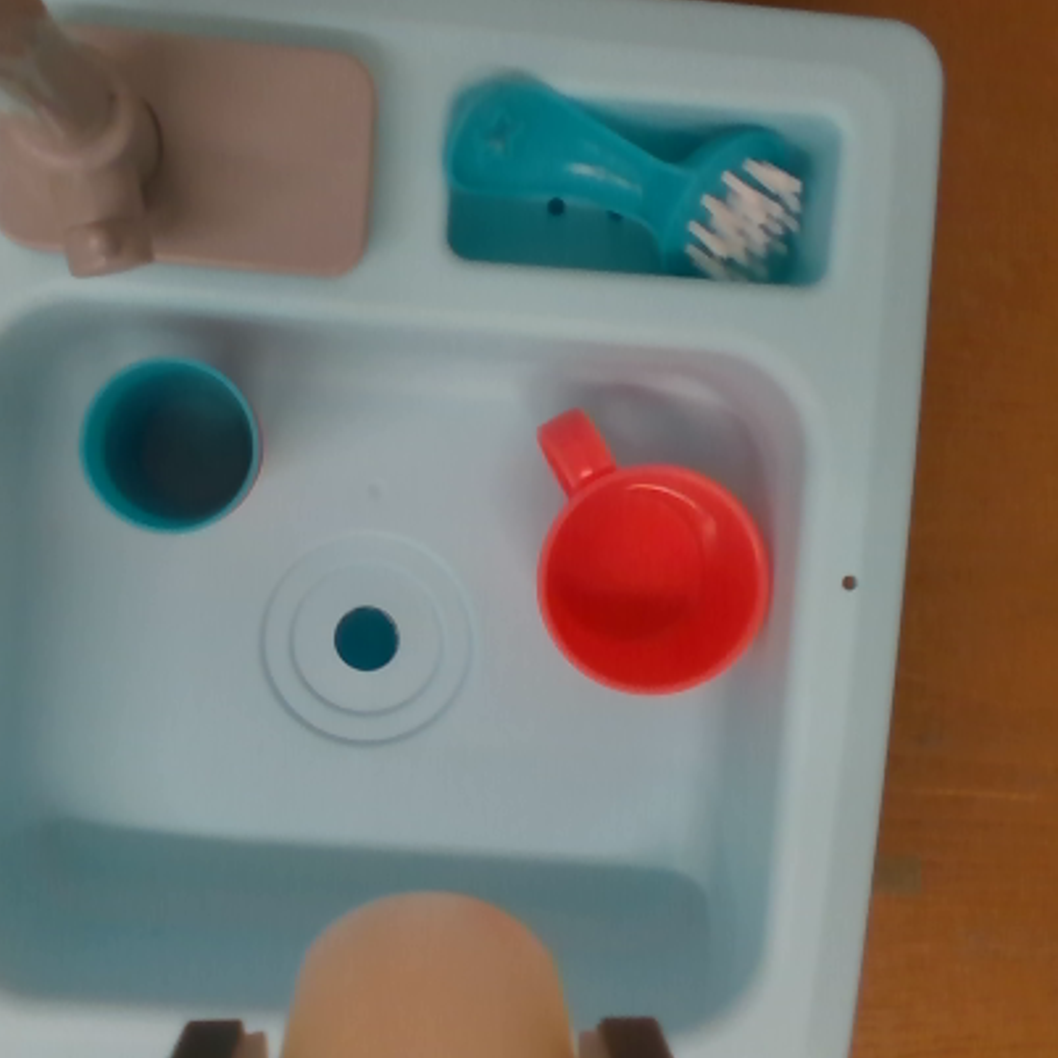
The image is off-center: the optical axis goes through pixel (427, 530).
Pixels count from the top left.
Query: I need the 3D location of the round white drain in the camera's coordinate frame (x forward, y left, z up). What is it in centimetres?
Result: (45.1, 1.7, -2.5)
